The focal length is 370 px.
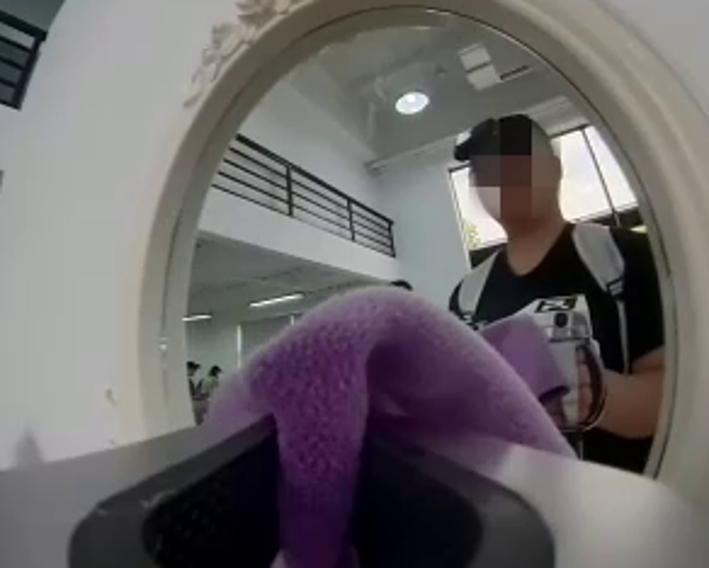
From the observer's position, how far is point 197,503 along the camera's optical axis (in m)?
0.07

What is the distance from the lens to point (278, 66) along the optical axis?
36.5cm

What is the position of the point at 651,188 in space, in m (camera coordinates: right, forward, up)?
(0.160, 0.166, 0.046)

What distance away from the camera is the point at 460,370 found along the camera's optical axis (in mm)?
99

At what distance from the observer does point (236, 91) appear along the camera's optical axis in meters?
0.37

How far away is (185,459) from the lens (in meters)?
0.07

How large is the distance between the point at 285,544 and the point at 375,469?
3.9cm

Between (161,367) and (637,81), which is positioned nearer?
(637,81)

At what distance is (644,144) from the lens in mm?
156

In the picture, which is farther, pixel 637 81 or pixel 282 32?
pixel 282 32

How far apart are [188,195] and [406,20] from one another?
0.31 meters

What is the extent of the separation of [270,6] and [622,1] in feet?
1.03

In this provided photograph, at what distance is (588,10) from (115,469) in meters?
0.29

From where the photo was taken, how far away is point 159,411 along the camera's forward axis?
0.36 meters

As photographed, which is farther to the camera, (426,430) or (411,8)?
(411,8)

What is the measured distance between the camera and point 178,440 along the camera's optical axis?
0.08 metres

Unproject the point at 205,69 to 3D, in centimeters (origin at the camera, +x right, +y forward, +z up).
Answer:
(-16.9, 35.5, 24.4)

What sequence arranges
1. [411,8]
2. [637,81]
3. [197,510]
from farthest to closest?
[411,8]
[637,81]
[197,510]

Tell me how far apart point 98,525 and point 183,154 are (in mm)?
412

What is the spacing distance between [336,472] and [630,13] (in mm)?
268

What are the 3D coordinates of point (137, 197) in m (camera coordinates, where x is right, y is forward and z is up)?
(-0.277, 0.412, 0.106)

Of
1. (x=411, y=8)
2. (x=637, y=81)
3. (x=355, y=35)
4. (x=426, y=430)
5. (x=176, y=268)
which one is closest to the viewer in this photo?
(x=426, y=430)

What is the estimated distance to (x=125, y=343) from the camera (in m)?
0.37
